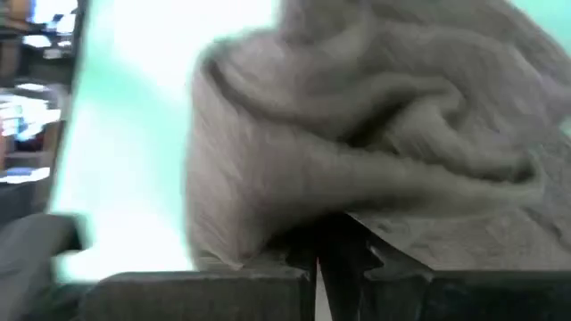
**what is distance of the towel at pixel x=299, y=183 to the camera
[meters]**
~0.106m

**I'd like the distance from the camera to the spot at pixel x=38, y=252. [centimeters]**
~12.0cm

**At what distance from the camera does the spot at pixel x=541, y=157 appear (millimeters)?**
~109mm

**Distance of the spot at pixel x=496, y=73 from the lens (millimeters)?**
~111mm

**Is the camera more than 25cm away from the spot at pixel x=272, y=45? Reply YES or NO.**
NO

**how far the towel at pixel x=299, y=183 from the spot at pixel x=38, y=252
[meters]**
~0.114m

